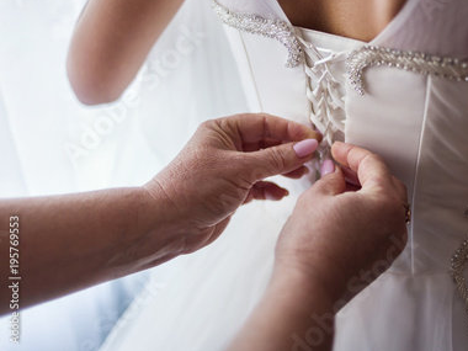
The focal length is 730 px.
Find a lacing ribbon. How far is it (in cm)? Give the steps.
Location: (325, 94)
Edges: (319, 47), (330, 157)
Size in the image = √((330 − 319)² + (157 − 47)²) = 111 px
Real size ≈ 10.5 cm
Distance = focal length × real size / size in the image = 730 × 10.5 / 111 = 69.1 cm
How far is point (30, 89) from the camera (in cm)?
96.3
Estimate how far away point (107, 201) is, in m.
0.685
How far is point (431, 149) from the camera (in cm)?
67.1
